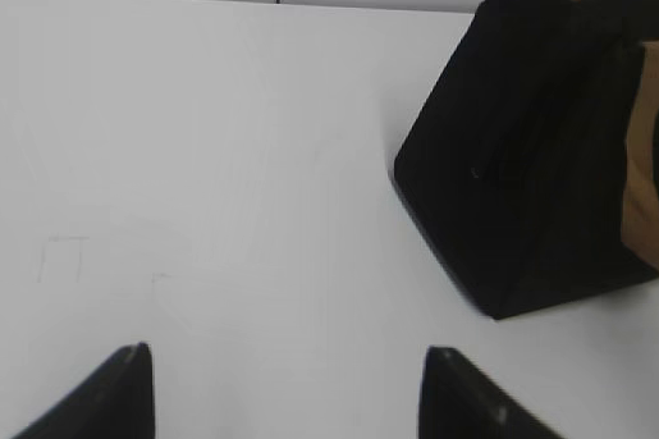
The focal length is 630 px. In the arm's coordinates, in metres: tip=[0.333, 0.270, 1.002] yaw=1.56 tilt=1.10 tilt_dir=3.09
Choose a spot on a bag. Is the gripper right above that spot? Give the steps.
Bag: pixel (544, 152)
Where the gripper would land: below the picture
Offset right in the picture ≈ 0.153 m
Offset up in the picture ≈ 0.208 m
Picture right, in the arm's axes = (cos(yaw), sin(yaw)) = (cos(1.56), sin(1.56)) = (0.011, 1.000)
Picture up, in the arm's axes = (-sin(yaw), cos(yaw)) = (-1.000, 0.011)
Move = offset right × picture right + offset up × picture up = 0.153 × (0.011, 1.000) + 0.208 × (-1.000, 0.011) = (-0.206, 0.155) m
Goal = tip + move = (0.333, 0.270) + (-0.206, 0.155) = (0.127, 0.425) m
Distance to move = √((-0.206)² + 0.155²) = 0.258 m
Lined up (within 0.02 m)? 0.258 ≥ 0.02, so no
